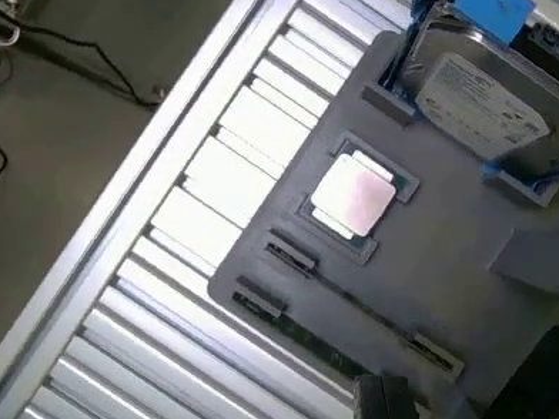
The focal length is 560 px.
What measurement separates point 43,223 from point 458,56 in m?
1.19

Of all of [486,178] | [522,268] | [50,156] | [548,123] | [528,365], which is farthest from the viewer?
[50,156]

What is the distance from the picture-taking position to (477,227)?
0.35 meters

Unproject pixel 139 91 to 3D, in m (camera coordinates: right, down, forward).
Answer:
(-0.295, -0.249, 1.232)

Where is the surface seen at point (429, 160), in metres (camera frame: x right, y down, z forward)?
(0.096, -0.031, 0.352)

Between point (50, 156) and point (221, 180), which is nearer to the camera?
point (221, 180)

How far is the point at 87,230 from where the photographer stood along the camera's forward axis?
38.0 cm

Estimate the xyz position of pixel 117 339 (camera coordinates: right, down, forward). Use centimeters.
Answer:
(-10.6, 8.7, 38.1)

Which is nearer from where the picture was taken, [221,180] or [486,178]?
[486,178]

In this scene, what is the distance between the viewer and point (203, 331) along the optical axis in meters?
0.38

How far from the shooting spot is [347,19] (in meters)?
0.37

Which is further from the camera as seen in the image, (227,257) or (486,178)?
(227,257)

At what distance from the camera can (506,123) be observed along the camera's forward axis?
262 mm

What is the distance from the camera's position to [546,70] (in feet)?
0.68

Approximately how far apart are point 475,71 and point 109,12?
115.8 cm

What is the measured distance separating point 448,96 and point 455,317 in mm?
145

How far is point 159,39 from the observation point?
122.8 centimetres

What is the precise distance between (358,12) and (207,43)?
0.333ft

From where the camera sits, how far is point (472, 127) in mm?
302

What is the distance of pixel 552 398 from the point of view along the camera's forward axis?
0.914 feet

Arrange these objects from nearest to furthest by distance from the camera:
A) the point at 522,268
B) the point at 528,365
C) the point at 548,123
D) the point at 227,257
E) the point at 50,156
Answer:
the point at 548,123
the point at 522,268
the point at 528,365
the point at 227,257
the point at 50,156

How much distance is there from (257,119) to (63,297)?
6.93 inches

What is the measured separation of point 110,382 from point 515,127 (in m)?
0.30
